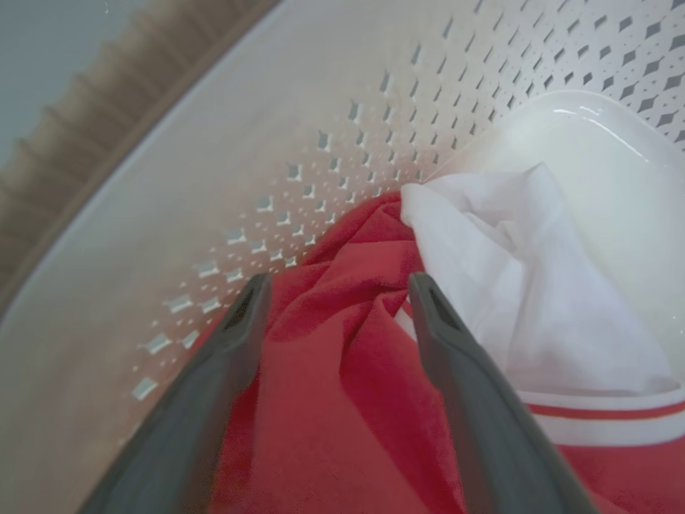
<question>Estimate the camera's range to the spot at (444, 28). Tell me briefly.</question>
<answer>The distance between the lens and the spot at (444, 28) is 11.2 centimetres.</answer>
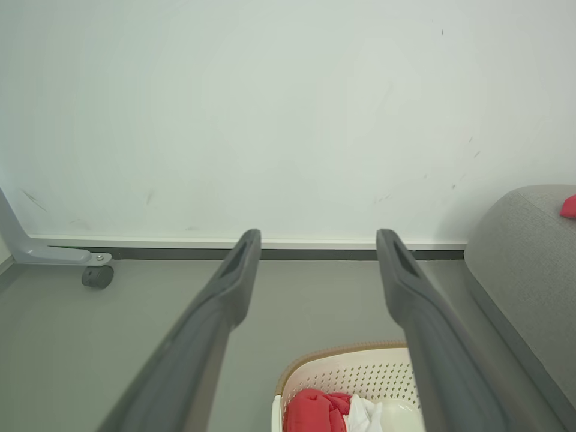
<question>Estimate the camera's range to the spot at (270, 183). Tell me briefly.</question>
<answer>The distance between the lens and the spot at (270, 183) is 71.5 centimetres.</answer>
